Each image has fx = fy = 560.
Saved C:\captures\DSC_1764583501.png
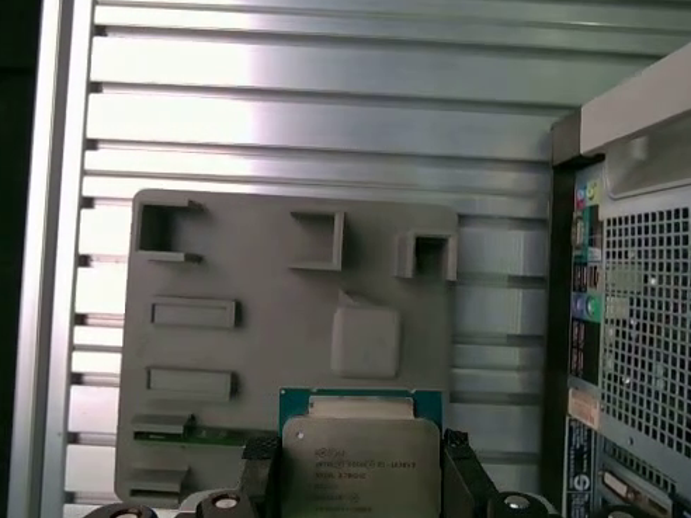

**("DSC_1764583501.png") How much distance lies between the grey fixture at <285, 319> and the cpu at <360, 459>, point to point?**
The direct distance between the grey fixture at <285, 319> and the cpu at <360, 459> works out to 22.5 cm.

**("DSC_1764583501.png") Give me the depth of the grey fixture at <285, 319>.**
Looking through the camera, the grey fixture at <285, 319> is about 37.1 cm away.

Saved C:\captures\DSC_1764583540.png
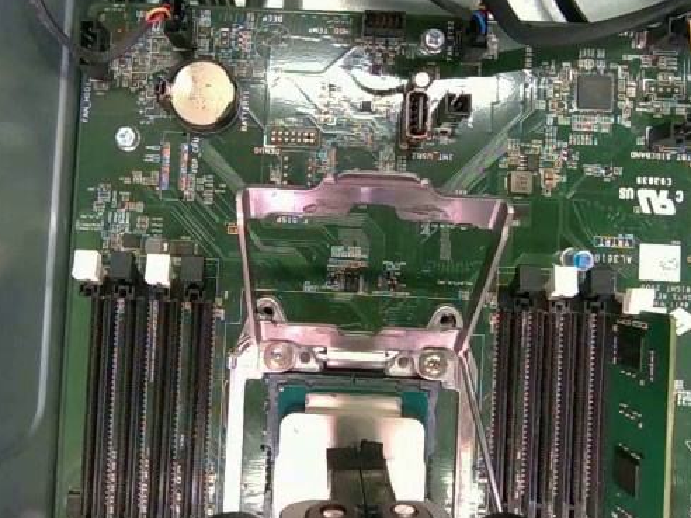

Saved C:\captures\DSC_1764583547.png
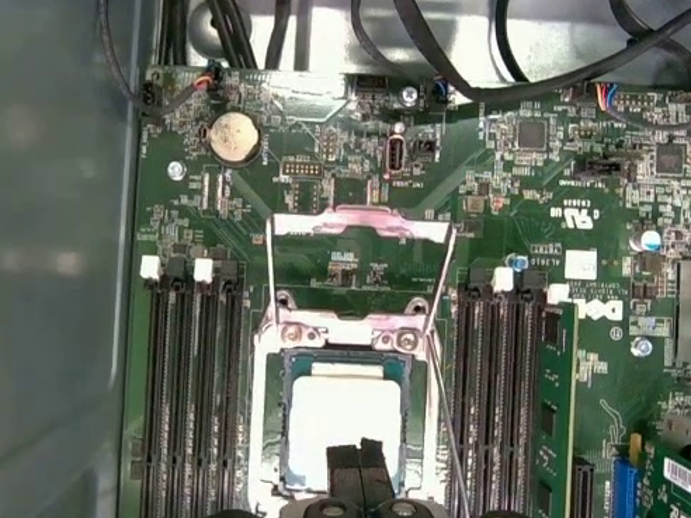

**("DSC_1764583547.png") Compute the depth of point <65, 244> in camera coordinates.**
Seen from the camera, point <65, 244> lies at a depth of 17.5 cm.

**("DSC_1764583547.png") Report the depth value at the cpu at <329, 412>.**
The estimated depth of the cpu at <329, 412> from the camera is 22.1 cm.

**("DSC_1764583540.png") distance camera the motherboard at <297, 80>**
The motherboard at <297, 80> has a depth from the camera of 17.3 cm.

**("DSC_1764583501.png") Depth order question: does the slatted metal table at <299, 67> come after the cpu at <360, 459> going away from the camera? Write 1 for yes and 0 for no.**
1

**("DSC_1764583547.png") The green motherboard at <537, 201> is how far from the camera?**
From the lens, the green motherboard at <537, 201> is about 23.2 cm away.

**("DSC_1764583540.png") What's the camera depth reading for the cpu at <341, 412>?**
The camera is separated from the cpu at <341, 412> by 16.6 cm.

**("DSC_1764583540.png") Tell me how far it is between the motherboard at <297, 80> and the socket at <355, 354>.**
Measured point to point, the motherboard at <297, 80> and the socket at <355, 354> are 8.7 cm apart.

